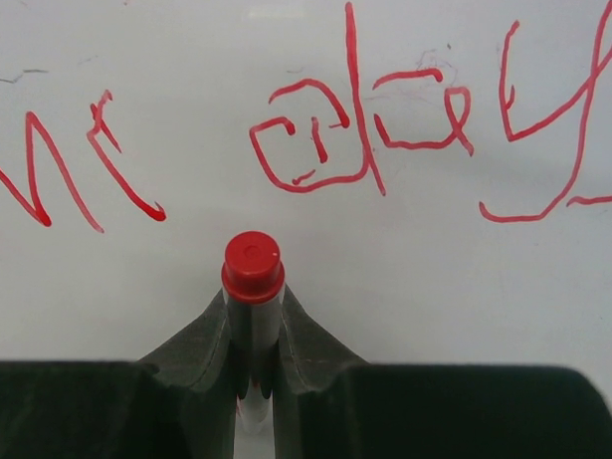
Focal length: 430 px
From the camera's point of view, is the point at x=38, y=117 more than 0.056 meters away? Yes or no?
yes
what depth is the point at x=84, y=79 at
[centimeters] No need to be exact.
12 centimeters
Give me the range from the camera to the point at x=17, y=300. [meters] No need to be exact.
0.14 meters
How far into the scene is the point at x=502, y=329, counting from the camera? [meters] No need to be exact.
0.17 meters
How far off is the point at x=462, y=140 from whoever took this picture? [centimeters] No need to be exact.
14 centimeters
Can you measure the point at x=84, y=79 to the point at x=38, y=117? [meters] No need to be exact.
0.02 meters
